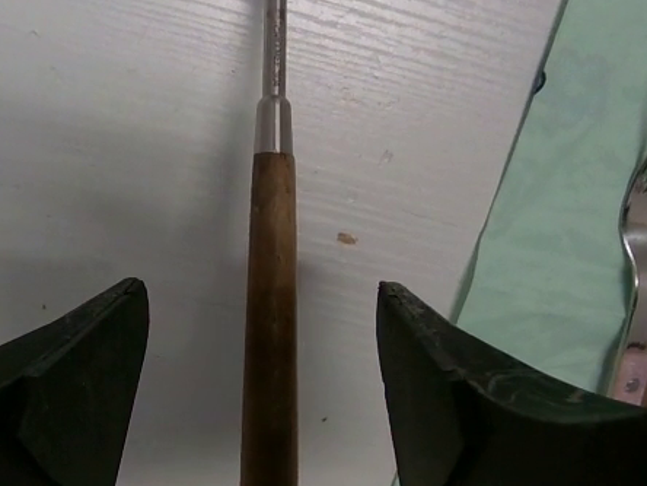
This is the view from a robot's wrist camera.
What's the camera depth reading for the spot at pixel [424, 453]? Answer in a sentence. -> The depth of the spot at pixel [424, 453] is 9.9cm.
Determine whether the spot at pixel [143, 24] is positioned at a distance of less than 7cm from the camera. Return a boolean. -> false
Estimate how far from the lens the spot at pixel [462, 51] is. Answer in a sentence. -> The distance between the lens and the spot at pixel [462, 51] is 18.0cm.
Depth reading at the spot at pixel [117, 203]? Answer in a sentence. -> The photo places the spot at pixel [117, 203] at a depth of 17.0cm.
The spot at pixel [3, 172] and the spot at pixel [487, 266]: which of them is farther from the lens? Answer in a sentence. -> Given the spot at pixel [3, 172] and the spot at pixel [487, 266], the farther one from the lens is the spot at pixel [487, 266].
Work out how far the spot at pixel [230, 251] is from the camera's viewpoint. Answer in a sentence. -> The camera is separated from the spot at pixel [230, 251] by 18.2cm.
